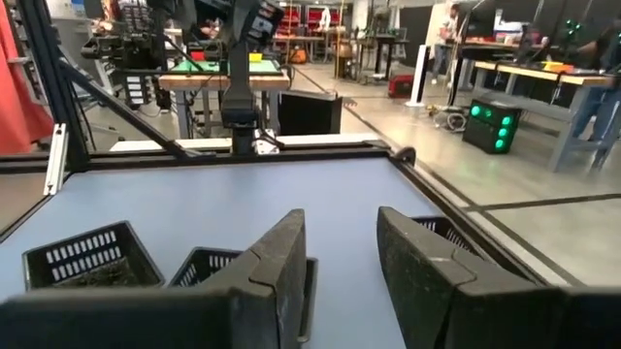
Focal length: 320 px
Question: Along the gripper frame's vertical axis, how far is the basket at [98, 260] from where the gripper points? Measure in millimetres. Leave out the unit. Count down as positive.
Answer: 201

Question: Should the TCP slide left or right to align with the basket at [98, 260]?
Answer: left

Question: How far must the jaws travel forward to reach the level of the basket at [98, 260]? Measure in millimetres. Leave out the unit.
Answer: 255

